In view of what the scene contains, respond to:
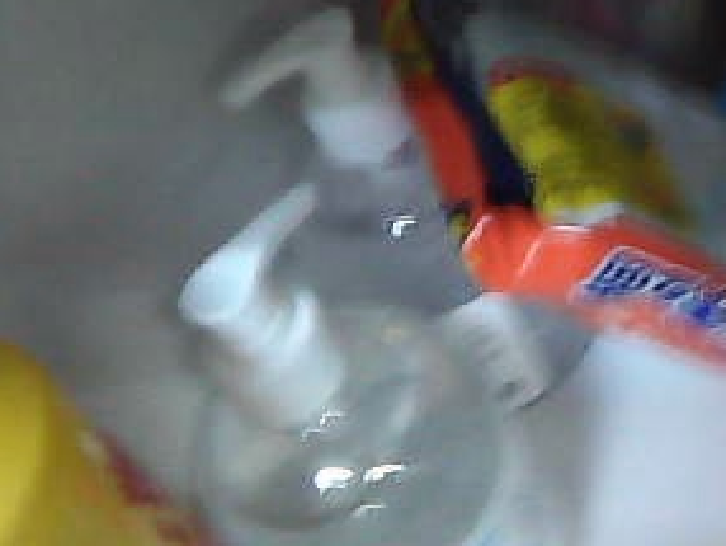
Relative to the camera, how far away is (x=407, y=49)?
1.100 ft

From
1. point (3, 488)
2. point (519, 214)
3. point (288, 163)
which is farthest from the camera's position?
point (288, 163)

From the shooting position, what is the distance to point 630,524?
14.18 inches

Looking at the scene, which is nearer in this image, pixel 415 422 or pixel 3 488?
pixel 3 488

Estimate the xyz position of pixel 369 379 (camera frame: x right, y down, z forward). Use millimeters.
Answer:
(2, 27, 298)

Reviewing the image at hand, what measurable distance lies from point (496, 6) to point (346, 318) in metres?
0.10

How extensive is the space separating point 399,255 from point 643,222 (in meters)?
0.07

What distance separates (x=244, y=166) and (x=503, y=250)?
0.10 metres

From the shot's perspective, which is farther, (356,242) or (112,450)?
(356,242)

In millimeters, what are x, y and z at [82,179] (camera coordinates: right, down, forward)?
(-68, -23, 283)

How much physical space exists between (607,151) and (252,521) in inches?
4.75

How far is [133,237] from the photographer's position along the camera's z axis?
0.972 feet

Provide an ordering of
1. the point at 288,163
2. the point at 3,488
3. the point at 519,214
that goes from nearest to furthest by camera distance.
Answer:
1. the point at 3,488
2. the point at 519,214
3. the point at 288,163

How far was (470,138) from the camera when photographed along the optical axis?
0.971 ft

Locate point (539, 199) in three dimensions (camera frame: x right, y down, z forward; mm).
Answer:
(41, -17, 267)

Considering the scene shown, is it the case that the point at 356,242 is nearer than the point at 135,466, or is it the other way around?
the point at 135,466

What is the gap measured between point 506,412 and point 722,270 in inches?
3.09

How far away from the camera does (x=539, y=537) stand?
0.34 metres

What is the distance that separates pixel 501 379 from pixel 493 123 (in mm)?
83

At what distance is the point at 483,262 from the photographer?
0.27 m

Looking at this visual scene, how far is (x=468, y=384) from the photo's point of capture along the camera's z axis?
0.32 meters

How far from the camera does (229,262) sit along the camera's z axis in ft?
0.90

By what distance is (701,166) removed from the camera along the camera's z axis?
311 mm
